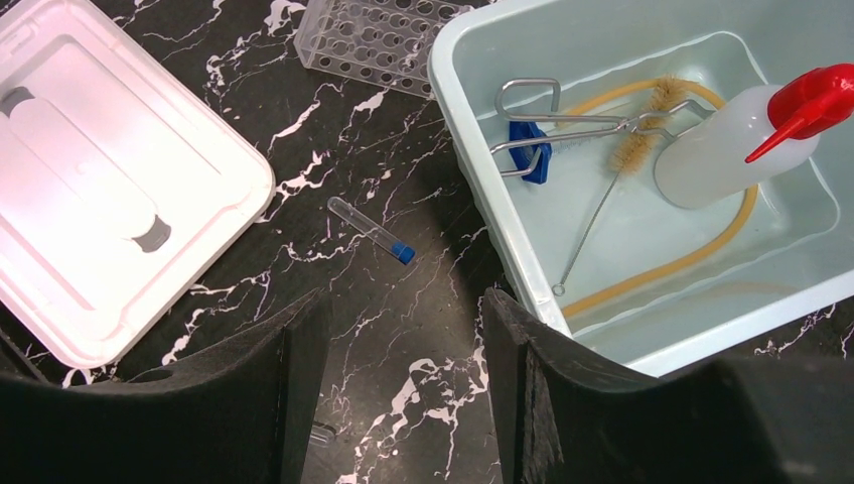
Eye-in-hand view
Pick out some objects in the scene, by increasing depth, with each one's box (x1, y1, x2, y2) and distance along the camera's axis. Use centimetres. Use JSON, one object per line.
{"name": "light blue plastic bin", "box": [429, 0, 854, 375], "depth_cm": 29.1}
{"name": "test tube", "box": [327, 197, 415, 265], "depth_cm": 35.3}
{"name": "blue plastic part", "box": [392, 242, 415, 265], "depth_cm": 35.3}
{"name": "blue plastic part", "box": [509, 121, 552, 185], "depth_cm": 35.4}
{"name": "white plastic lid", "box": [0, 0, 274, 368], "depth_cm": 36.6}

